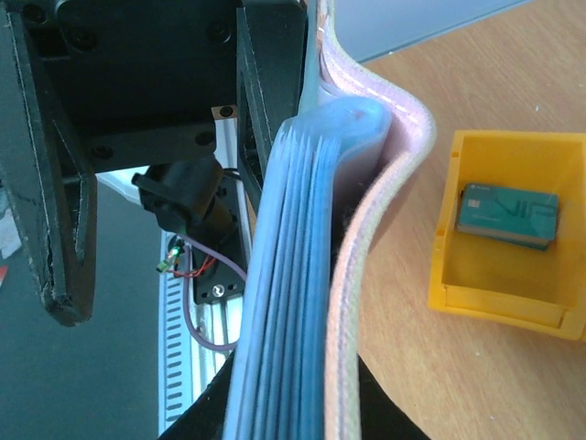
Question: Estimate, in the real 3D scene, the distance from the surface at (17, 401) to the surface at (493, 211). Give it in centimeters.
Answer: Around 60.8 cm, point to point.

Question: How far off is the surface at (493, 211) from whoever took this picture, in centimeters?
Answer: Estimated at 37.5 cm.

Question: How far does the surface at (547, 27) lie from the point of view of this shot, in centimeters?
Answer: It's about 50.8 cm away.

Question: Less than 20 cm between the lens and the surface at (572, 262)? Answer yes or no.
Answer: No

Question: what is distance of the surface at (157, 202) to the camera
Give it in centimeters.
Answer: I'd say 36.1 cm.

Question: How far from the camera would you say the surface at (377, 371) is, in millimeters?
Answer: 349 mm from the camera.

